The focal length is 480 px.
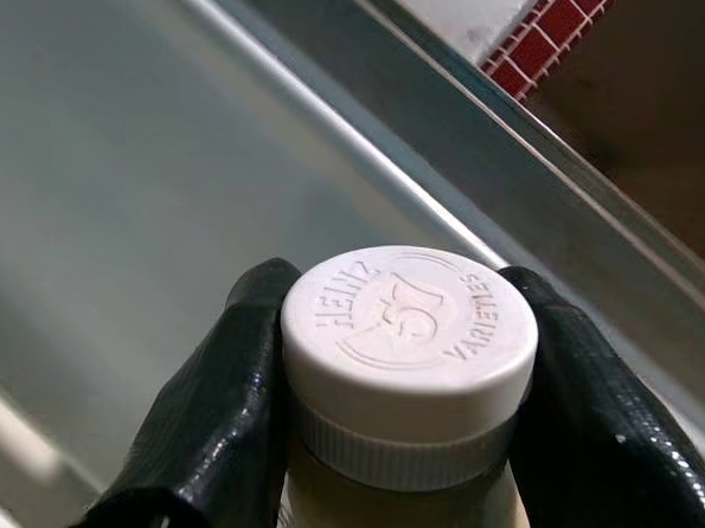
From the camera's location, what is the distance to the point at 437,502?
0.219 ft

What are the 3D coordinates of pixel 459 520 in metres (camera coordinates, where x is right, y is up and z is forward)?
(0.015, -0.037, 0.069)

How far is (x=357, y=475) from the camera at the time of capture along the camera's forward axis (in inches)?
2.60

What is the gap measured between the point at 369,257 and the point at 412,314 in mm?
16

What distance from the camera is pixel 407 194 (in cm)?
15.1

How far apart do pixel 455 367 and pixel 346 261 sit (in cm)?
2.8

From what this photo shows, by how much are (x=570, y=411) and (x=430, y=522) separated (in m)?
0.025

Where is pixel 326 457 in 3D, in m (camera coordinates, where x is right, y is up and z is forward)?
(-0.004, -0.027, 0.068)

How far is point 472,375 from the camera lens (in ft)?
0.197

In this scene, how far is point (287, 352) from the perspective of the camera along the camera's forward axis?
67 millimetres

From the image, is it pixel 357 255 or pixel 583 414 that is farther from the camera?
pixel 357 255

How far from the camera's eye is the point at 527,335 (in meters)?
0.066

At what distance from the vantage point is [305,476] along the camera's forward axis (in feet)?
0.236

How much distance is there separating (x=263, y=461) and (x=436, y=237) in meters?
0.104

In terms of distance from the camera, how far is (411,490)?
65 millimetres

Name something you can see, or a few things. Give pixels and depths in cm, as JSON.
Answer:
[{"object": "white Heinz cap", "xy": [409, 345], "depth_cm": 6.4}]

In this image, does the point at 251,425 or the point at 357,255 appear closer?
the point at 251,425
